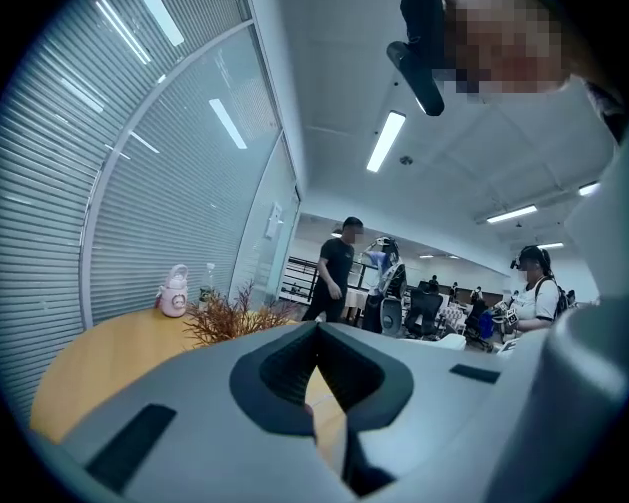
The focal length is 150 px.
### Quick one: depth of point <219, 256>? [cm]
102.8 centimetres

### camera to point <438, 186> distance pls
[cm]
302.2 centimetres

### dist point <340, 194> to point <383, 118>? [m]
1.904 metres

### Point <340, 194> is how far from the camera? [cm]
355.3 centimetres

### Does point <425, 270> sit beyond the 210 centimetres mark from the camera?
yes

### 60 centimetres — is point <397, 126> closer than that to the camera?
no

